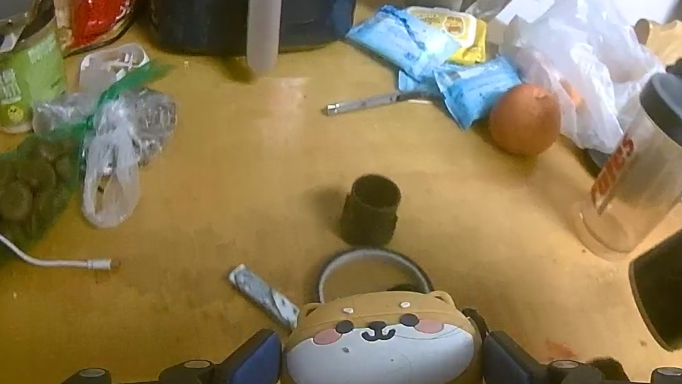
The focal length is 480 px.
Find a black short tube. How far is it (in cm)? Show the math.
Location: (371, 213)
Endpoints: (360, 246), (381, 176)
Apparent size = √((381 - 360)² + (246 - 176)²) = 73 px
Physical size ≈ 5.8 cm
Depth = focal length × physical size / apparent size = 480 × 5.8 / 73 = 38.1 cm
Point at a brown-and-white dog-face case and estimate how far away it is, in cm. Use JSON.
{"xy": [381, 349], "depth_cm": 13.5}
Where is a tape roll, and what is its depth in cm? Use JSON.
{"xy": [368, 268], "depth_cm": 37.3}
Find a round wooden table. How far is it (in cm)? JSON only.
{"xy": [233, 188], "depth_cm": 39.8}
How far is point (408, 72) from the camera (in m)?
0.548
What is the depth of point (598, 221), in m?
0.421
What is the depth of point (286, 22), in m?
0.502
